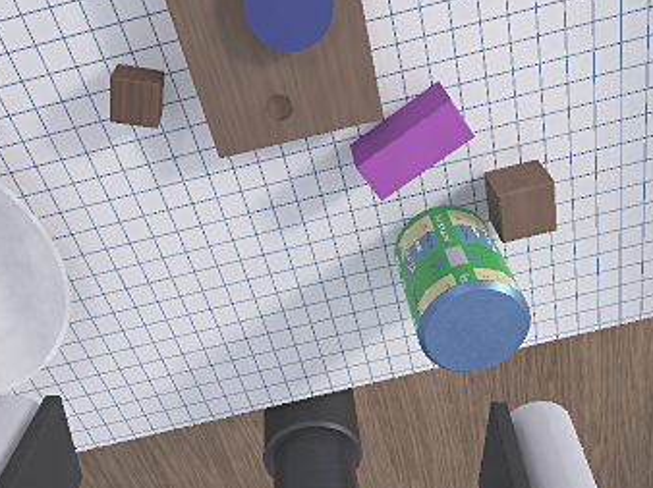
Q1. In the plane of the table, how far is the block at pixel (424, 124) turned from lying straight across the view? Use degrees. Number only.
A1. 37

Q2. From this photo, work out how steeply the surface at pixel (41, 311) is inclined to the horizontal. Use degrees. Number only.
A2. 41

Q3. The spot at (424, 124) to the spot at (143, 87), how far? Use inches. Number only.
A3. 7

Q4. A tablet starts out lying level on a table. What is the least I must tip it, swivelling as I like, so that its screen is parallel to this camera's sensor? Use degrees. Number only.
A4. 30

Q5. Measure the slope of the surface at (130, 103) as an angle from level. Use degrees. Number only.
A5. 0

